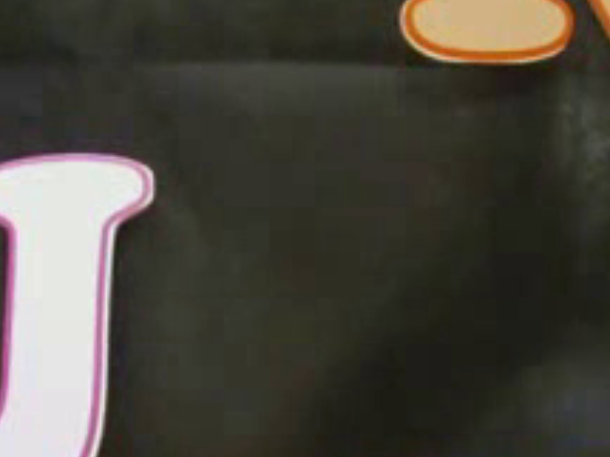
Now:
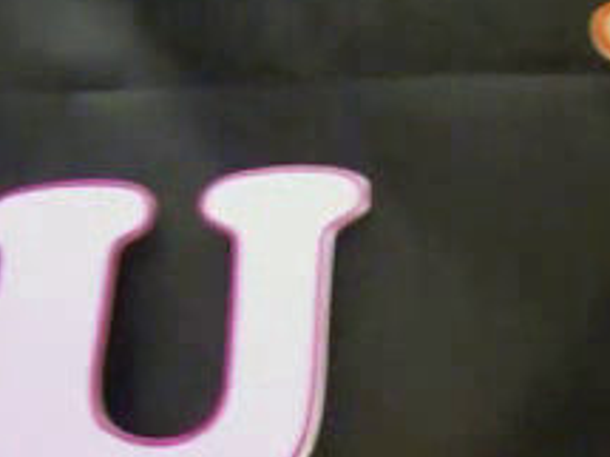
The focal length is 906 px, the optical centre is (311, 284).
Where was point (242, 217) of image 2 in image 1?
[18, 208]
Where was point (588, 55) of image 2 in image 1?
[394, 45]
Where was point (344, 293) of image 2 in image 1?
[125, 290]
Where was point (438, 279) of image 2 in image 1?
[224, 276]
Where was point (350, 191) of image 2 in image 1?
[133, 182]
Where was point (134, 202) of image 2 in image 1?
out of view
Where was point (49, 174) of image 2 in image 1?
out of view
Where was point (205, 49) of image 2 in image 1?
out of view
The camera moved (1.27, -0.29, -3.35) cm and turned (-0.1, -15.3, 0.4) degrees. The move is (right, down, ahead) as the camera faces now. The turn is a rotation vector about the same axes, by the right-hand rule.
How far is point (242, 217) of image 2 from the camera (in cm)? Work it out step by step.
Same point in image 1: (18, 208)
Lens distortion: too large to triangulate
Depth by eye ≈ 62.5 cm
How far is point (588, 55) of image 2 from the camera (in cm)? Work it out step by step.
Same point in image 1: (394, 45)
Lens distortion: too large to triangulate
Depth by eye ≈ 55.6 cm
